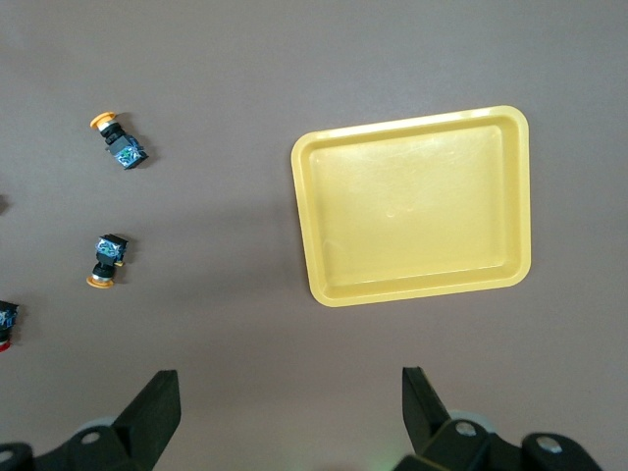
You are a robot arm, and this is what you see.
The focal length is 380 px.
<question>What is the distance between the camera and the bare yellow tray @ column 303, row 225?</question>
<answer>563 millimetres</answer>
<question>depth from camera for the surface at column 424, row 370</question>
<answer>632 millimetres</answer>
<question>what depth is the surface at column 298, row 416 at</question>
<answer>660 millimetres</answer>
